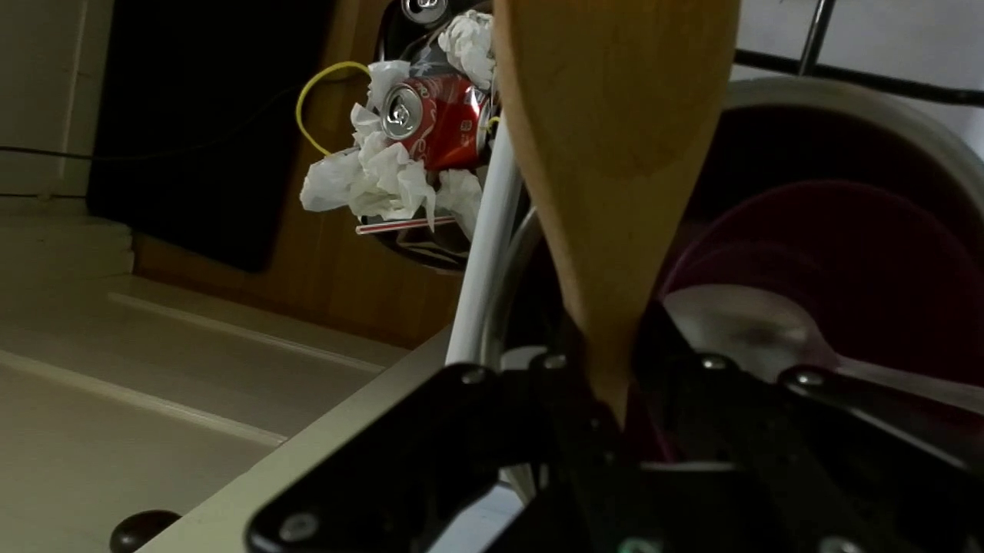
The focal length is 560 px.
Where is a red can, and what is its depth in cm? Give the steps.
Location: (450, 118)
Edges: (382, 122), (487, 122)
Size in the image = 487 - 382 = 105 px
Real size ≈ 10.4 cm
Depth = focal length * real size / size in the image = 560 * 10.4 / 105 = 55.5 cm
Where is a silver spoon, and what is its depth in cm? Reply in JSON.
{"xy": [749, 323], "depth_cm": 19.7}
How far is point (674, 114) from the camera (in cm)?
13.0
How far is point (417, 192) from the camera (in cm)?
54.6
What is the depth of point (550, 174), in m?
0.13
